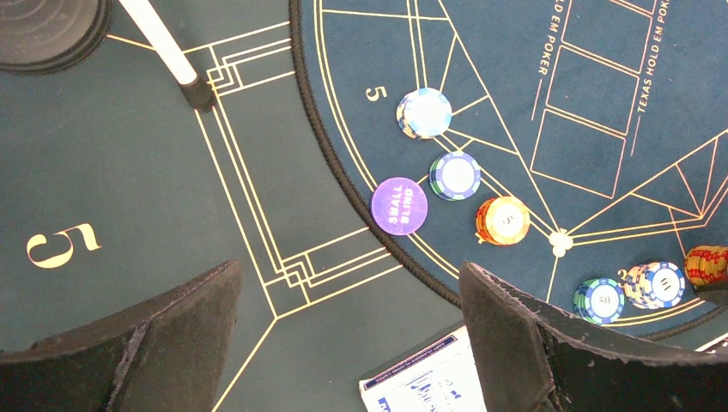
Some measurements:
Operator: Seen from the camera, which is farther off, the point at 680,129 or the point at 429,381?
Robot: point at 680,129
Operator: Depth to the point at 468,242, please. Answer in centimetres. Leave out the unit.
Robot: 31.4
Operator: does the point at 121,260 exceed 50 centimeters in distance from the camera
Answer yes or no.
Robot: No
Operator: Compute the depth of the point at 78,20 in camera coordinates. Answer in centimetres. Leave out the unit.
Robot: 25.7
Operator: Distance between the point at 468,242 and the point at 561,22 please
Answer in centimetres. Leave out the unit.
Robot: 22.4
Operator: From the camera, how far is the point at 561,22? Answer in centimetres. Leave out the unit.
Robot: 33.9
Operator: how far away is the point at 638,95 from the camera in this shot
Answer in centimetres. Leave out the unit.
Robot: 35.1
